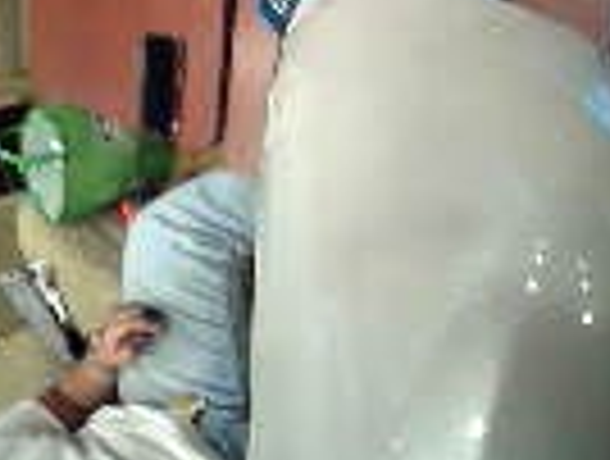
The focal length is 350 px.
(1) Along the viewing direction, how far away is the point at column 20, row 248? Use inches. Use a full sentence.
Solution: The range from the camera to the point at column 20, row 248 is 37.8 in.
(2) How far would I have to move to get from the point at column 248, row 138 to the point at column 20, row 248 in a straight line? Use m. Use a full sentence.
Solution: A straight line from the point at column 248, row 138 to the point at column 20, row 248 would be 1.024 m long.
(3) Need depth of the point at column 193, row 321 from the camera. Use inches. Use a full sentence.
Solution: From the viewpoint of this photo, the point at column 193, row 321 is 20.8 in away.
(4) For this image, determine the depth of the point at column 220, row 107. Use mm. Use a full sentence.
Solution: The camera sees the point at column 220, row 107 at a depth of 426 mm.
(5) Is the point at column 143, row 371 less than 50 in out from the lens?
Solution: Yes.
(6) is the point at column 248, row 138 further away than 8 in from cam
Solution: Yes.
